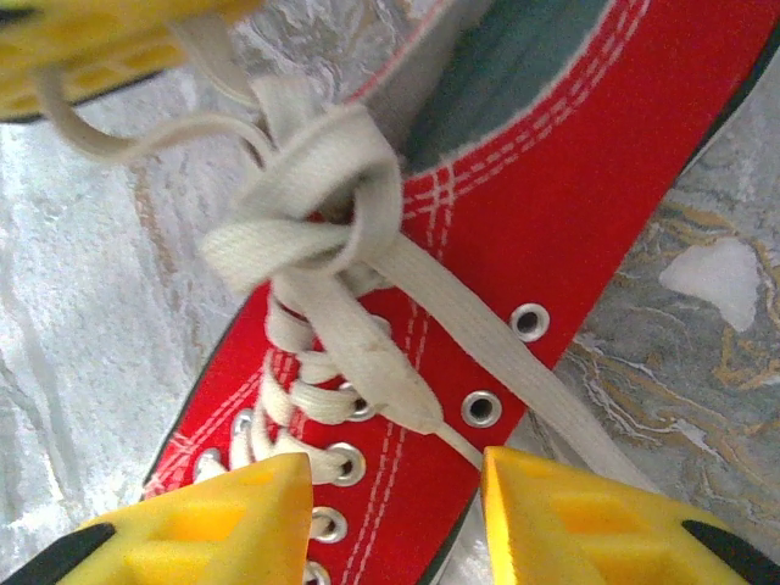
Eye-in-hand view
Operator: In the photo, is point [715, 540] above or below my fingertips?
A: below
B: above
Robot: A
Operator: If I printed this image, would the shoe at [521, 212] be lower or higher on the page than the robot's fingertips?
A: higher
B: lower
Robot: A
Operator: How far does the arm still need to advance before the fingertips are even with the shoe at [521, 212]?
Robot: 0.017 m.
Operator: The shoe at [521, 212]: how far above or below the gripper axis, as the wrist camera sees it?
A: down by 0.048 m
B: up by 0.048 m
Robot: B
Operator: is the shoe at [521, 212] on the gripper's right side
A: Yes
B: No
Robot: A
